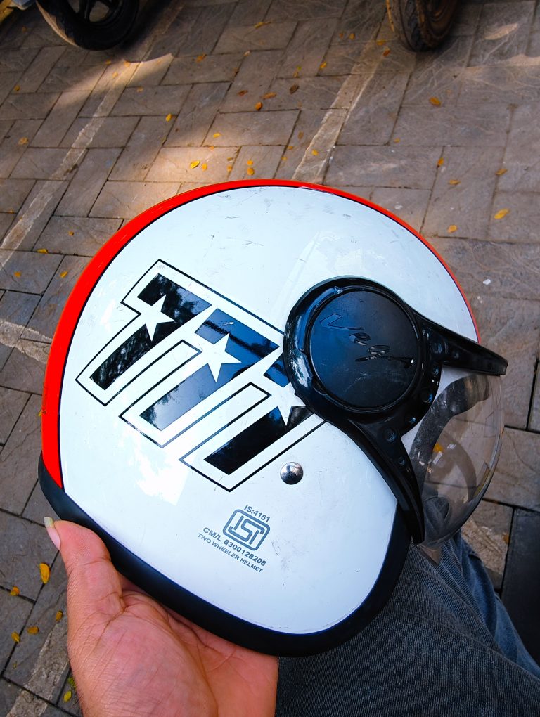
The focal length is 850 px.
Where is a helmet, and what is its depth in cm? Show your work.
Pixel: (268, 410)
Edge pixels: (215, 188), (326, 647)
Span in pixels = √((326 − 215)² + (647 − 188)²) = 472 px
Real span ≈ 25.2 cm
Distance = focal length × real span / span in pixels = 850 × 25.2 / 472 = 45.4 cm
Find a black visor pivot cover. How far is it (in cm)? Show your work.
Pixel: (374, 371)
Edge pixels: (325, 281), (424, 535)
Span in pixels = √((424 − 325)² + (535 − 281)²) = 273 px
Real span ≈ 14.3 cm
Distance = focal length × real span / span in pixels = 850 × 14.3 / 273 = 44.5 cm
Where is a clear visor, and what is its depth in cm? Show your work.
Pixel: (455, 450)
Edge pixels: (434, 547), (474, 373)
Span in pixels = √((474 − 434)² + (547 − 373)²) = 179 px
Real span ≈ 10.0 cm
Distance = focal length × real span / span in pixels = 850 × 10.0 / 179 = 47.5 cm
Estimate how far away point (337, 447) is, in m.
0.44
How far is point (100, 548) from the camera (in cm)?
45.0
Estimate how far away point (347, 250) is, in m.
0.48
